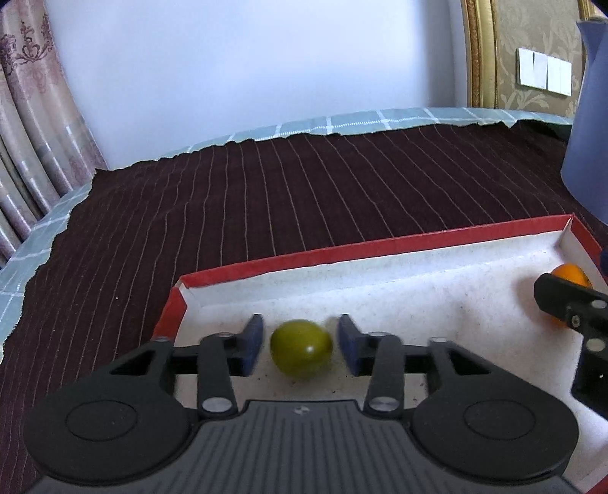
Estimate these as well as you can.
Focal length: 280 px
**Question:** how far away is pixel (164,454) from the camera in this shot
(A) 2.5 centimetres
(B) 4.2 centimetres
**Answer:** B

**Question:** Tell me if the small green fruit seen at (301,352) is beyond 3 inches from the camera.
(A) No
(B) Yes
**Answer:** B

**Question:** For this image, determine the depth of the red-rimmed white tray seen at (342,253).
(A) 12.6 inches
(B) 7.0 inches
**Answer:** B

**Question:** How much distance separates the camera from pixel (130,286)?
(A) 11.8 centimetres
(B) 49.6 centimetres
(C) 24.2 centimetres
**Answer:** C

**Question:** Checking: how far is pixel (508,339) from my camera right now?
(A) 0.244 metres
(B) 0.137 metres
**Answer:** B

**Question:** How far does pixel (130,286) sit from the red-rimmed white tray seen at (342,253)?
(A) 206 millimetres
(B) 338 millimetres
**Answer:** A

